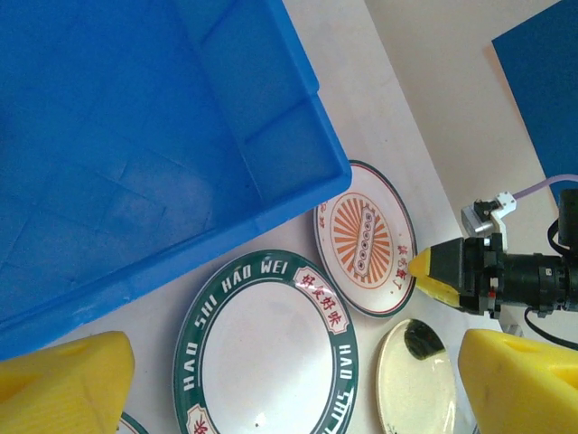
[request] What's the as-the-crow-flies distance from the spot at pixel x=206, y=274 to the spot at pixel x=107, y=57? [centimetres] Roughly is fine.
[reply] 18
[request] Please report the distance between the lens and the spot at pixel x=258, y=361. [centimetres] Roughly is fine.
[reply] 28
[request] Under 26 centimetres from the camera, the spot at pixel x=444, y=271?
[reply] nope
